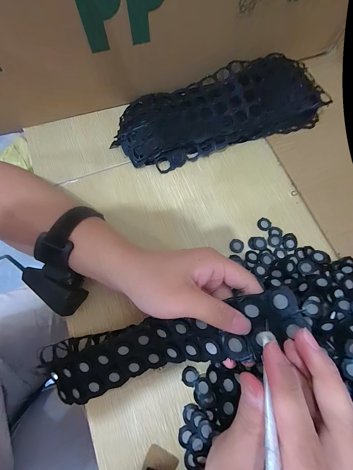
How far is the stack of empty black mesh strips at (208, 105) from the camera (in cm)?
31.4
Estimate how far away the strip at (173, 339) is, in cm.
20.0
